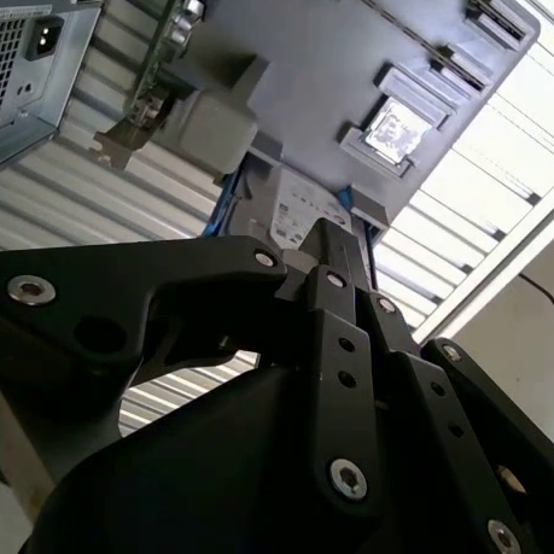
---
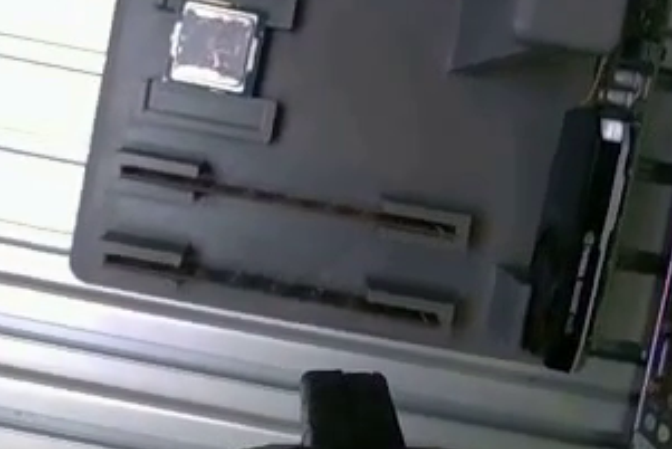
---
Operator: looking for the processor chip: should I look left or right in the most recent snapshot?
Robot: Left
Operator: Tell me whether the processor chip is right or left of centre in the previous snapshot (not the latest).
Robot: Right
